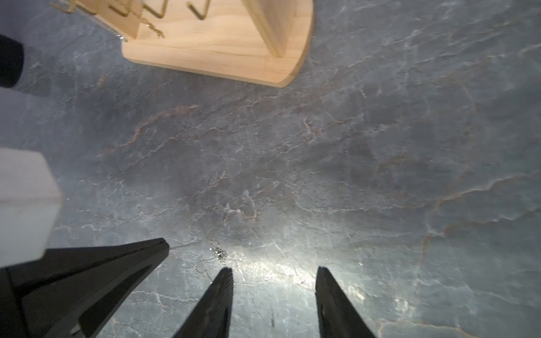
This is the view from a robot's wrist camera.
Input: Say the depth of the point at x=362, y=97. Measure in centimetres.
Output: I'd estimate 17.2cm.
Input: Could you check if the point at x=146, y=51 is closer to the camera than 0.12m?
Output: No
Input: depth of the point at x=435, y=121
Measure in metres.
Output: It's about 0.154m away.
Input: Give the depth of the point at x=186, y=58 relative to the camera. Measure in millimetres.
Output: About 228mm from the camera.
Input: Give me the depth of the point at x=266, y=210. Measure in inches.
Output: 7.8in or so.
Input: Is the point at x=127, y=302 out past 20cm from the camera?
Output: Yes
